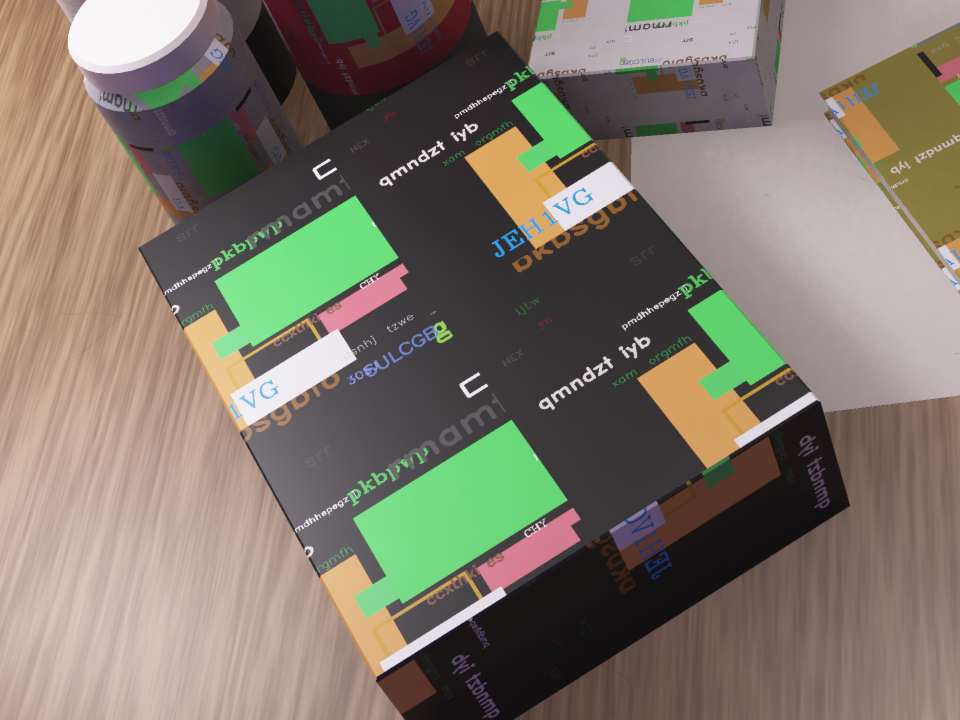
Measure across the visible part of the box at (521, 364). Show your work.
Physical size ≈ 15.6 cm
Edge pixels: (282, 509), (696, 259)
Size in pixels = √((696 − 282)² + (509 − 259)²) = 484 px
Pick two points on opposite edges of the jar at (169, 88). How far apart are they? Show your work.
Physical size ≈ 6.0 cm
Edge pixels: (109, 125), (245, 43)
Size in pixels = √((245 − 109)² + (125 − 43)²) = 159 px
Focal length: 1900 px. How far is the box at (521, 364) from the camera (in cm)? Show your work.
Distance = focal length × physical size / size in pixels = 1900 × 15.6 / 484 = 61.2 cm
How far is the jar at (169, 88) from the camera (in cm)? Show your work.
Distance = focal length × physical size / size in pixels = 1900 × 6.0 / 159 = 71.7 cm
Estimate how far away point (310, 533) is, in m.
0.598
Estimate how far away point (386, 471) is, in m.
0.604
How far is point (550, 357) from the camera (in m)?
0.611
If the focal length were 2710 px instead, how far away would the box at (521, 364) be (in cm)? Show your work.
Distance = focal length × physical size / size in pixels = 2710 × 15.6 / 484 = 87.3 cm
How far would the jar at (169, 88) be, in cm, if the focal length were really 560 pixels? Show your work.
Distance = focal length × physical size / size in pixels = 560 × 6.0 / 159 = 21.1 cm
